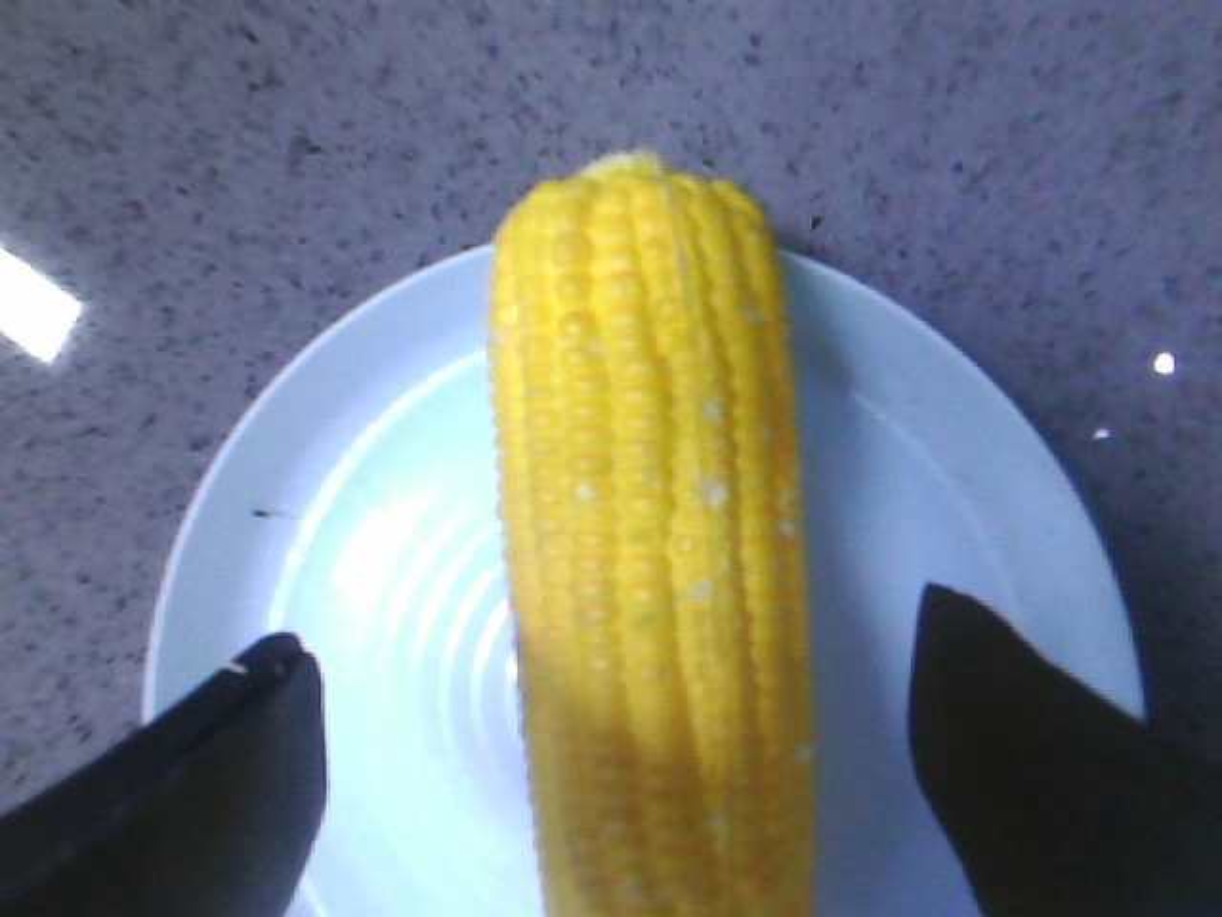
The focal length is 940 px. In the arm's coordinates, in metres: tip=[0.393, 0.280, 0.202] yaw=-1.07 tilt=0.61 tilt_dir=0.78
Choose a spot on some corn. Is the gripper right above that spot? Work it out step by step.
Corn: at (650, 537)
Where the gripper would land: (659, 687)
Gap right in the image ≈ -0.001 m
Gap up in the image ≈ 0.022 m
Image right, in the arm's axes = (cos(yaw), sin(yaw)) = (cos(-1.07), sin(-1.07)) = (0.480, -0.877)
Image up, in the arm's axes = (-sin(yaw), cos(yaw)) = (0.877, 0.480)
Move = gap right × image right + gap up × image up = -0.001 × (0.480, -0.877) + 0.022 × (0.877, 0.480) = (0.019, 0.011) m
Goal = tip + move = (0.393, 0.280) + (0.019, 0.011) = (0.412, 0.291) m
Distance to move = √(0.019² + 0.011²) = 0.022 m
Lined up (within 0.02 m)? 0.022 ≥ 0.02, so no
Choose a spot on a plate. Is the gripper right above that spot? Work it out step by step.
Plate: at (344, 537)
Where the gripper would land: (659, 687)
Gap right in the image ≈ -0.075 m
Gap up in the image ≈ 0.030 m
Image right, in the arm's axes = (cos(yaw), sin(yaw)) = (cos(-1.07), sin(-1.07)) = (0.480, -0.877)
Image up, in the arm's axes = (-sin(yaw), cos(yaw)) = (0.877, 0.480)
Move = gap right × image right + gap up × image up = -0.075 × (0.480, -0.877) + 0.030 × (0.877, 0.480) = (-0.010, 0.080) m
Goal = tip + move = (0.393, 0.280) + (-0.010, 0.080) = (0.383, 0.360) m
Distance to move = √((-0.010)² + 0.080²) = 0.081 m
Lined up (within 0.02 m)? 0.081 ≥ 0.02, so no
